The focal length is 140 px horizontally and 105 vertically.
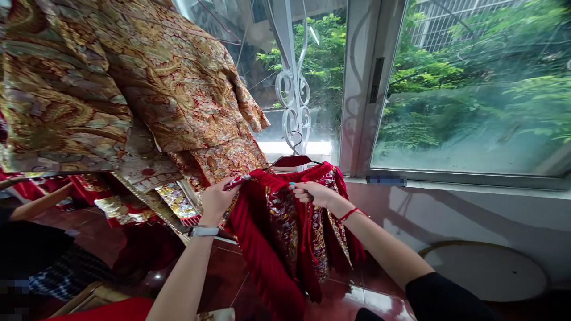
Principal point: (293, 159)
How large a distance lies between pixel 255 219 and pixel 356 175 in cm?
63.2

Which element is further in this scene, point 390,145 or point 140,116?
point 390,145

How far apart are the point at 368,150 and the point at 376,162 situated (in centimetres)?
11.8

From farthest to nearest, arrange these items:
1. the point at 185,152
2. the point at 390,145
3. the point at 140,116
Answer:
the point at 390,145
the point at 185,152
the point at 140,116

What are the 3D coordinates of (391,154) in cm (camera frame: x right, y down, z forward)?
(49.1, -3.0, 71.7)

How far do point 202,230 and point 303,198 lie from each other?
0.220 metres

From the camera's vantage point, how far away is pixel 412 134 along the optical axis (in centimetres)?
199.5

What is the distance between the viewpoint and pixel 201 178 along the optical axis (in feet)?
1.611

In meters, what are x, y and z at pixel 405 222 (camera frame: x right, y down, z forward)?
(0.696, 0.522, 0.887)

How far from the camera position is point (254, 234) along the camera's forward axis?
1.295ft

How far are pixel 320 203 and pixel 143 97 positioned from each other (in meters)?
0.514

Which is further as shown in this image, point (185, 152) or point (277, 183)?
point (185, 152)

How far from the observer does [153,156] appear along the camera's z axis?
1.410ft

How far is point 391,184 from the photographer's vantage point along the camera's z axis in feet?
2.450

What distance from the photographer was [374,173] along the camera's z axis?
0.794 meters

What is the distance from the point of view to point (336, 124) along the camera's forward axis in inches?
26.83

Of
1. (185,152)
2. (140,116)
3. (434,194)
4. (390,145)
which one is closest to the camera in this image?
(140,116)

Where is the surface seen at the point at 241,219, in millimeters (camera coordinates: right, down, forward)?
(-139, 212, 378)

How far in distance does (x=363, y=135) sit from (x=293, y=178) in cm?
44.9

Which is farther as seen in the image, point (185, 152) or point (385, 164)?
point (385, 164)

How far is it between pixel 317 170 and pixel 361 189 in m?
0.472

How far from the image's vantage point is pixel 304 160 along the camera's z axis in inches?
16.56

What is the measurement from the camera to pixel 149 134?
40.0 cm
